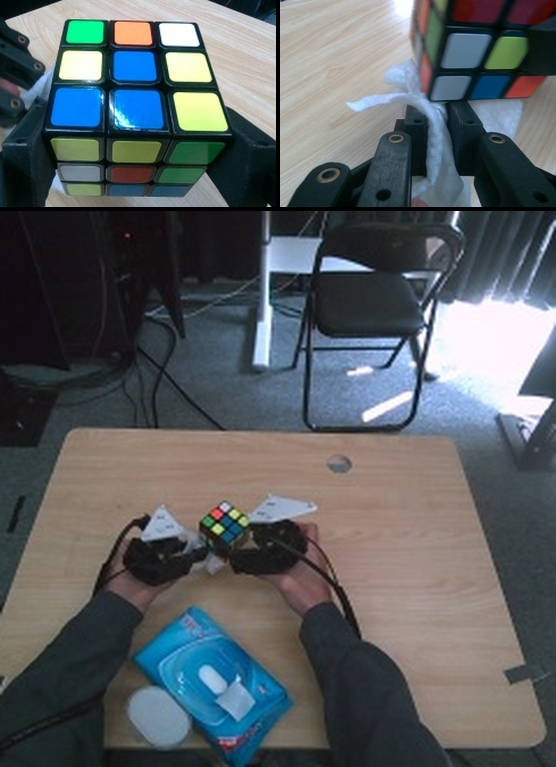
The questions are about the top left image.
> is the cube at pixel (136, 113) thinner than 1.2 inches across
no
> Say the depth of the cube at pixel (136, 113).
6.6 centimeters
